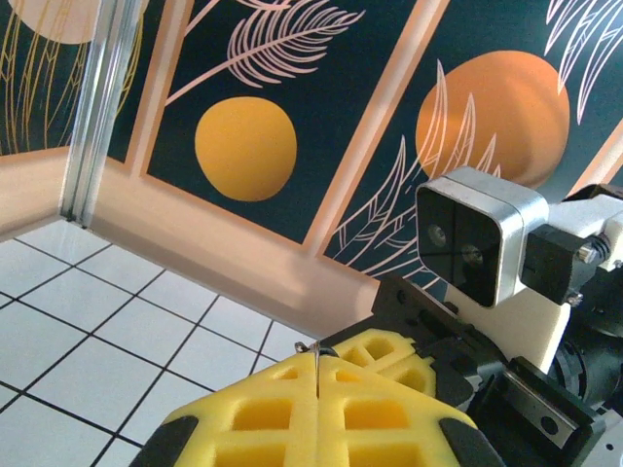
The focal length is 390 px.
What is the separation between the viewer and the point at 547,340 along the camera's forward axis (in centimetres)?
14.6

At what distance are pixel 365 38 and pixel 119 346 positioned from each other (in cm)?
54.6

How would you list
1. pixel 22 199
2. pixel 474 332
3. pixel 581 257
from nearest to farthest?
pixel 581 257, pixel 474 332, pixel 22 199

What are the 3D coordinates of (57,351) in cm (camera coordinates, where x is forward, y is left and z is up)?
(42.9, 28.3, -13.1)

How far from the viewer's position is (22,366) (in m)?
0.398

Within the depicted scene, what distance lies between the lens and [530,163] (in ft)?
1.977

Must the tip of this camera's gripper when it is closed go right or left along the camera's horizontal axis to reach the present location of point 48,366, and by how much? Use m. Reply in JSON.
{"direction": "left", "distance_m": 0.283}

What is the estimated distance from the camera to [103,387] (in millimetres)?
415

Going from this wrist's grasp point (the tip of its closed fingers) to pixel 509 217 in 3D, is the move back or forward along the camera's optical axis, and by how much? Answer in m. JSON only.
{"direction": "forward", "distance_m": 0.029}

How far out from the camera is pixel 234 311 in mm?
627

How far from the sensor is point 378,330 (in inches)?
6.33

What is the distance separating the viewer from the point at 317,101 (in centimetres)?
61.3

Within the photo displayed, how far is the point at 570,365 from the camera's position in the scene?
0.181m

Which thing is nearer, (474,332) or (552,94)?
(474,332)

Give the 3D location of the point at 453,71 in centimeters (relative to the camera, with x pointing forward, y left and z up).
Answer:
(57.2, -21.5, 24.6)

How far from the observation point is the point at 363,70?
58.9 cm

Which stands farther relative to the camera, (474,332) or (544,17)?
(544,17)

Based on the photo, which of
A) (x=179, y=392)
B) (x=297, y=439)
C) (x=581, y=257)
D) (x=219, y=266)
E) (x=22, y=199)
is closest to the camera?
(x=297, y=439)

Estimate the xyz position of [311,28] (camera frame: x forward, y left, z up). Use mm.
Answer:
(578, -2, 313)

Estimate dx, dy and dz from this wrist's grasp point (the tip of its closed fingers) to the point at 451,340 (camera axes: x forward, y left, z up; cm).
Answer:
(6.0, -5.5, -0.8)

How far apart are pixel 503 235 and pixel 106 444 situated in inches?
16.01

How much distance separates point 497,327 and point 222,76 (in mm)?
585

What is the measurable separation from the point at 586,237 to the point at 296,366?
0.108m

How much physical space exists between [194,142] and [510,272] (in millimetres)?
616

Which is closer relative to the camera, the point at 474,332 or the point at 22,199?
the point at 474,332

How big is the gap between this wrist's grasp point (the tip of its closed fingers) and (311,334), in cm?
62.8

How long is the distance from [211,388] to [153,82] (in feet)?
1.611
